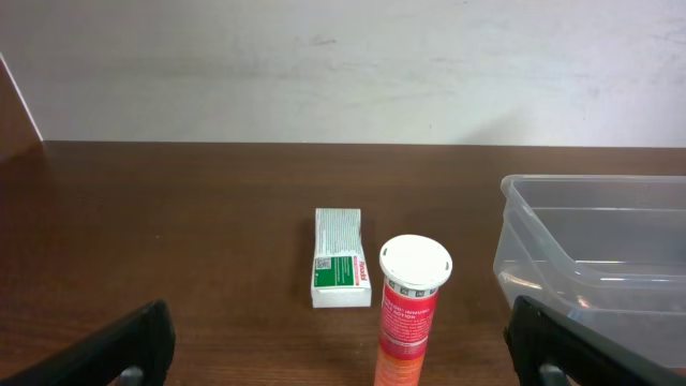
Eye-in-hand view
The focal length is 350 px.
Determine whether the white cap near (415, 258) is wider than 0.63 inches. True or false? True.
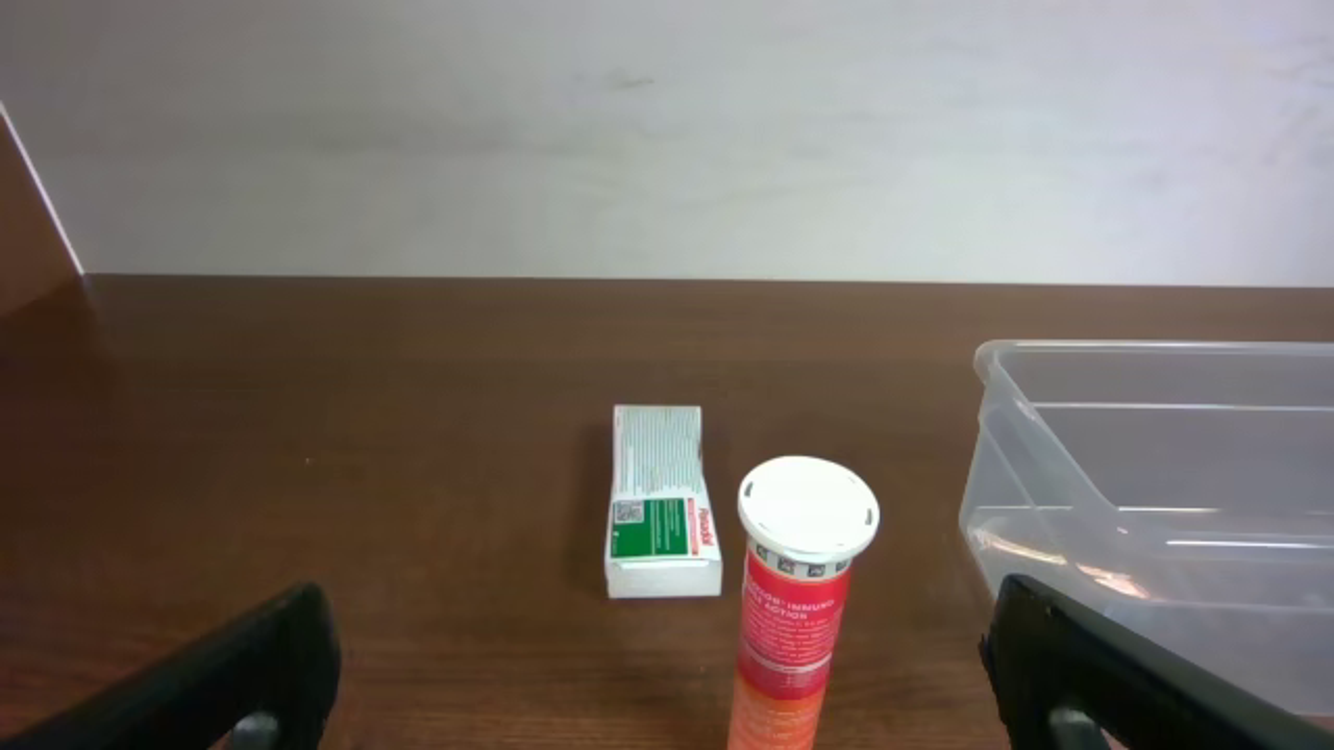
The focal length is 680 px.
Determine whether the green-and-white box near (663, 559) is wider than 4 inches. True or false? False.
